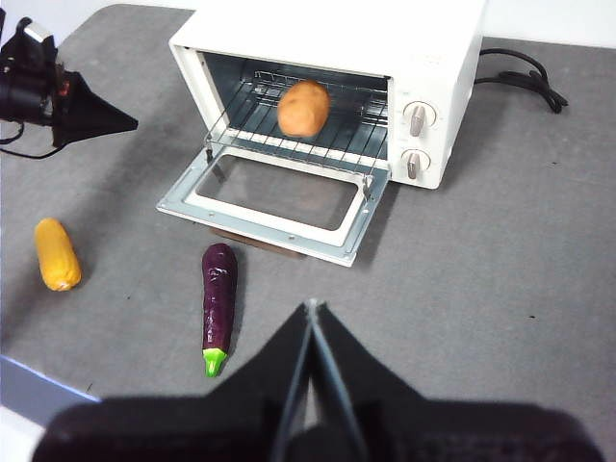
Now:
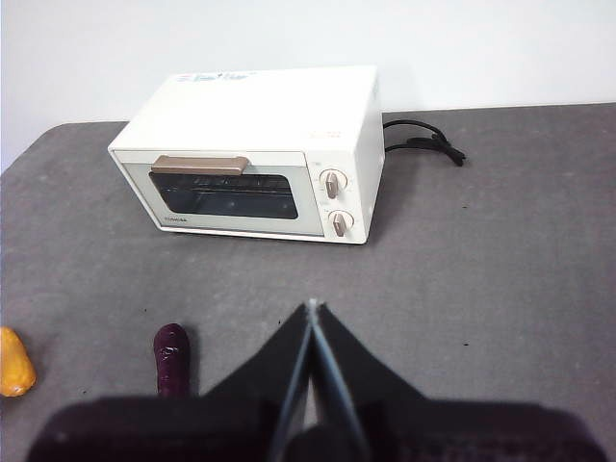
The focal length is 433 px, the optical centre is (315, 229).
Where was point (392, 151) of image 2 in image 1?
[480, 84]
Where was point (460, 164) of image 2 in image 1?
[557, 110]
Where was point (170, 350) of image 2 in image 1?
[219, 272]
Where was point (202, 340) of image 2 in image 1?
[250, 264]
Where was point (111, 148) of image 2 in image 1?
[172, 43]
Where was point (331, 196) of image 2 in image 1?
[414, 134]
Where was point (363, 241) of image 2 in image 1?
[435, 186]
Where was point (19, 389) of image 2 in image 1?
[65, 285]
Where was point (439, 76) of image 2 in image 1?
[551, 0]
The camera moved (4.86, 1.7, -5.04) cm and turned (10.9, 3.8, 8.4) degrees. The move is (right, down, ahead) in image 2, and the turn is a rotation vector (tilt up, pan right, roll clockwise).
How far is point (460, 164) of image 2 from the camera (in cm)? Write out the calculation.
Match in image 1: (557, 110)
Lens distortion: small
Corrected for the turn = (557, 110) rotated by (-10.9, -3.8, -8.4) degrees = (500, 168)
Shift in x = 500 - 460 = 40 px
Pixels from centre = 500 - 315 = 185 px
Depth = (focal length · move right - pixels from centre · move ahead) / shift = (433 · 4.86 - 185 · (-5.04)) / 40 = (2104.38 - (-932.4)) / 40 = 3036.78 / 40 = 75.9 cm
